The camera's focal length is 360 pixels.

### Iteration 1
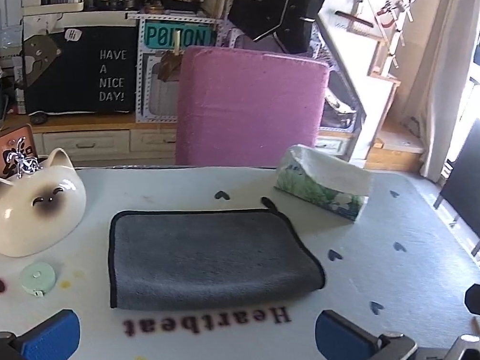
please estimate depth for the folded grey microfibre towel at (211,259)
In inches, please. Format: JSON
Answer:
{"result_in": 20}

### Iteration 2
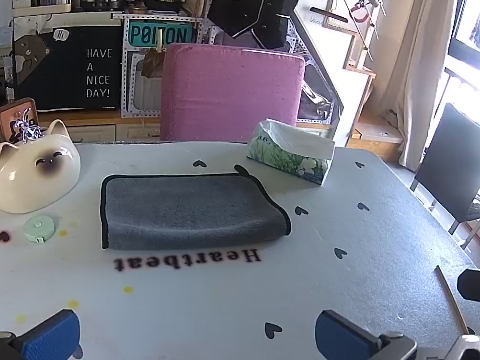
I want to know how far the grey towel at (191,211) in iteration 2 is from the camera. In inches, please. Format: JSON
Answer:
{"result_in": 23}
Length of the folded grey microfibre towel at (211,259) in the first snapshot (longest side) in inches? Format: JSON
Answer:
{"result_in": 12}
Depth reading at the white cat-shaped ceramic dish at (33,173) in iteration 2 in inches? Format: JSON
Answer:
{"result_in": 20}
